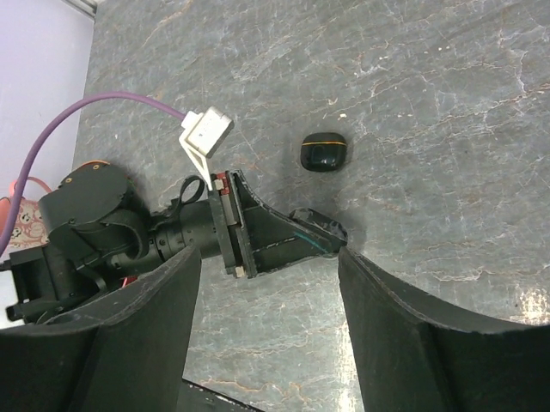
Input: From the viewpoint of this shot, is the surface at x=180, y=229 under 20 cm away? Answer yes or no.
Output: No.
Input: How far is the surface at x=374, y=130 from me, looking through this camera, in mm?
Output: About 369 mm from the camera.
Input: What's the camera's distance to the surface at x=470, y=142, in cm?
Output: The camera is 31.7 cm from the surface at x=470, y=142.
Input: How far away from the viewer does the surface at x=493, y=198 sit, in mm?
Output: Around 300 mm.
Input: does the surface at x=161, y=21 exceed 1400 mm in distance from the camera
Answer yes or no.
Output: No.
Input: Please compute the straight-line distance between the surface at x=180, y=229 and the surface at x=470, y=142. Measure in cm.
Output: Approximately 28.1 cm.
